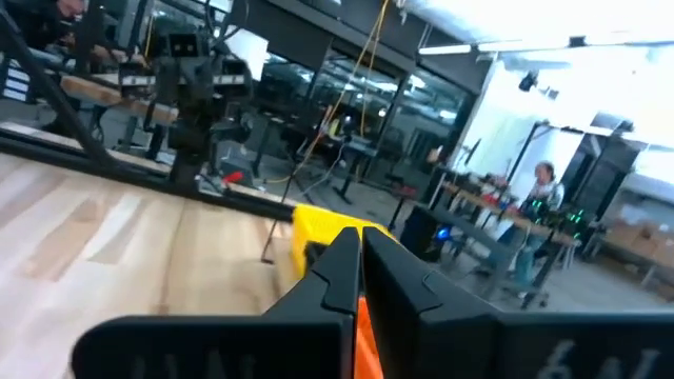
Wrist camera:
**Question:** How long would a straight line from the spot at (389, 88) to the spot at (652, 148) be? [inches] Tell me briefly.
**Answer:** The distance of the spot at (389, 88) from the spot at (652, 148) is about 140.7 inches.

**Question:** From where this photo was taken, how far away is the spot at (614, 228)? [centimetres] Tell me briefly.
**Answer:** Along the camera's viewing axis, the spot at (614, 228) is 458.3 centimetres out.

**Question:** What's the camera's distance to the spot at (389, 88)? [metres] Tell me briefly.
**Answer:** The spot at (389, 88) appears at a camera distance of 4.626 metres.

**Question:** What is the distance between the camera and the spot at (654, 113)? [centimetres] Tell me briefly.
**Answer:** Measured from the camera, the spot at (654, 113) is 427.9 centimetres away.

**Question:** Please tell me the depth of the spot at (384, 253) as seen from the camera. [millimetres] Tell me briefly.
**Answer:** The spot at (384, 253) has a depth from the camera of 85 millimetres.

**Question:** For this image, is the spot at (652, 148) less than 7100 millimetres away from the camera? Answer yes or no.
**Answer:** Yes.

